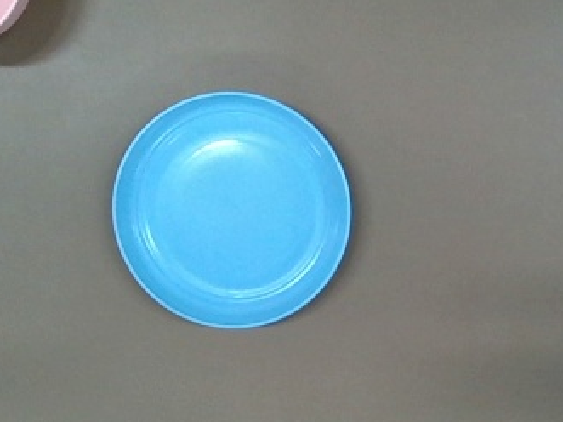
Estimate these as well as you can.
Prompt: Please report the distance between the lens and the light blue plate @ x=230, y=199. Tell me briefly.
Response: About 0.565 meters from the camera.

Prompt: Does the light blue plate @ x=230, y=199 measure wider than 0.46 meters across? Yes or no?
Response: no

